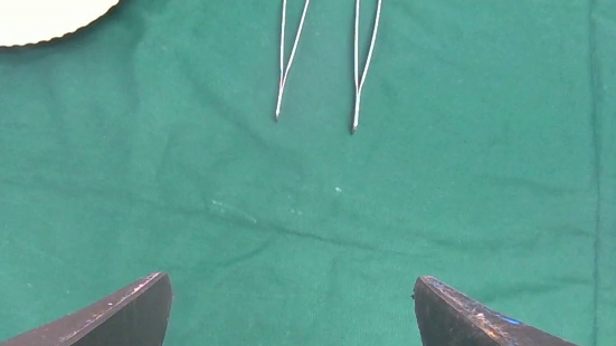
To be level with the cloth located at (119, 151), the gripper must still advance 5 in.
To center on the cloth located at (119, 151), the arm must translate left.
